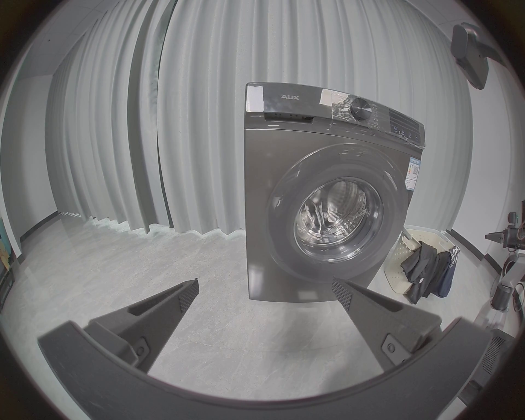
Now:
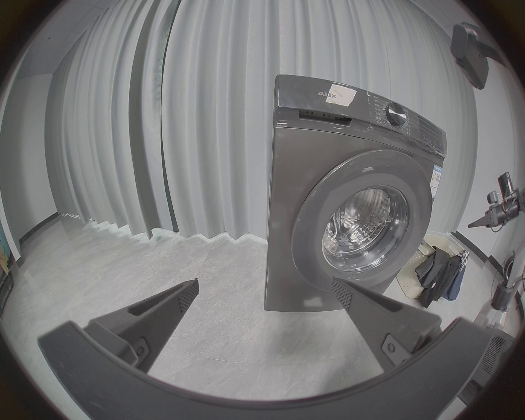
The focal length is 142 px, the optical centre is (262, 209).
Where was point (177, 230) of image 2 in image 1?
[172, 226]
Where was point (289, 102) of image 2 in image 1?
[255, 107]
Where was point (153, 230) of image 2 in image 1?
[151, 226]
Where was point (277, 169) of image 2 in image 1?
[248, 164]
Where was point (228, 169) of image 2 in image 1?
[219, 168]
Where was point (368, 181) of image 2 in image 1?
[336, 174]
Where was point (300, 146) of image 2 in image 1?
[267, 144]
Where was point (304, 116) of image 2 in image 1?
[271, 117]
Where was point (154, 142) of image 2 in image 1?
[151, 143]
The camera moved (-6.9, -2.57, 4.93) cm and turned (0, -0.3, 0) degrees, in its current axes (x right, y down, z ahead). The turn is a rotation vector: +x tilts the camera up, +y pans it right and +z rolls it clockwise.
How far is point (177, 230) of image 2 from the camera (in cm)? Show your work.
Match in image 1: (172, 226)
Lens distortion: too large to triangulate
Depth by eye ≈ 107.1 cm
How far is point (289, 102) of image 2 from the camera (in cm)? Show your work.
Match in image 1: (255, 107)
Lens distortion: too large to triangulate
Depth by eye ≈ 24.5 cm
